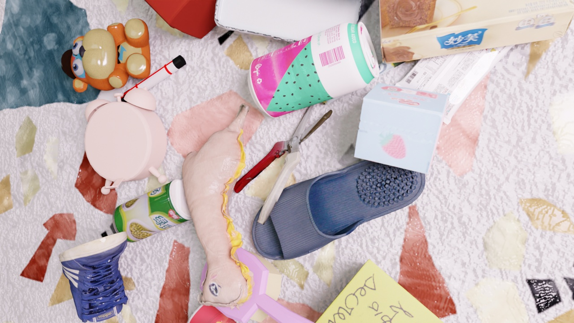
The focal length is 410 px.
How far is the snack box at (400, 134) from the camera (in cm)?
51.5
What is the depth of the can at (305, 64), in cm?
56.2
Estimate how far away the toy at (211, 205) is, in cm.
57.9
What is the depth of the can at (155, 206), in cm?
65.6
